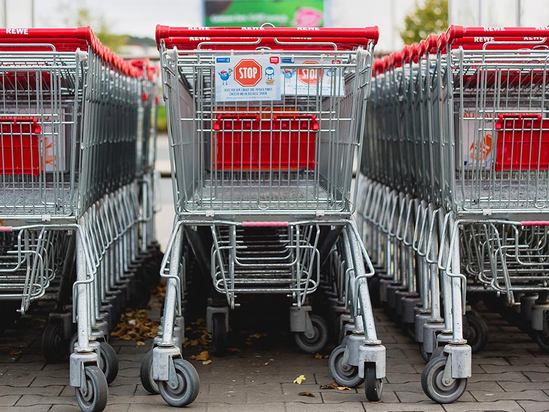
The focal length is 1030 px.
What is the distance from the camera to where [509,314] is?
6.56 meters

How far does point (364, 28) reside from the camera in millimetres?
4932

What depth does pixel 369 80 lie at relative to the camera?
16.1 feet

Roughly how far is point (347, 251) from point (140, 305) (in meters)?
2.80

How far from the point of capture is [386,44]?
2309 cm

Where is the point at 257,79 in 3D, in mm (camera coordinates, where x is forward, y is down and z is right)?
(4922, -605, -83)

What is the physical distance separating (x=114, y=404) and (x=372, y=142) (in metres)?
3.95

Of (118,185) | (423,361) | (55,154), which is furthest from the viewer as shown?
(118,185)

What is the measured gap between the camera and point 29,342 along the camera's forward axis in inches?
248

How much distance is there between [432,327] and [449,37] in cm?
150

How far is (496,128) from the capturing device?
16.4 ft

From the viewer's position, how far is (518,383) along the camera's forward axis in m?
5.27

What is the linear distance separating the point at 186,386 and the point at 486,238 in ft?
5.46

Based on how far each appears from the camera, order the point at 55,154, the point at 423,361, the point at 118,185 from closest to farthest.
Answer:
1. the point at 55,154
2. the point at 423,361
3. the point at 118,185

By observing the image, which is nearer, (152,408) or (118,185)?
(152,408)

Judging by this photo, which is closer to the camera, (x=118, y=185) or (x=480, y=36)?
(x=480, y=36)

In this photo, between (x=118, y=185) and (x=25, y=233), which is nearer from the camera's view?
(x=25, y=233)

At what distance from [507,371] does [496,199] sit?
1.02m

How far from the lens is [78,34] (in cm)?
476

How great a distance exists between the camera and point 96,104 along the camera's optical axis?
5679 millimetres

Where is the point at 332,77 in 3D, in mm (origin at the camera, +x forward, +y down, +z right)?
(4968, -622, 281)

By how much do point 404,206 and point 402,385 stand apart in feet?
5.98

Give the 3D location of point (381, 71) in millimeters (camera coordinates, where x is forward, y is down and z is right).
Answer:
(7732, -1011, 806)
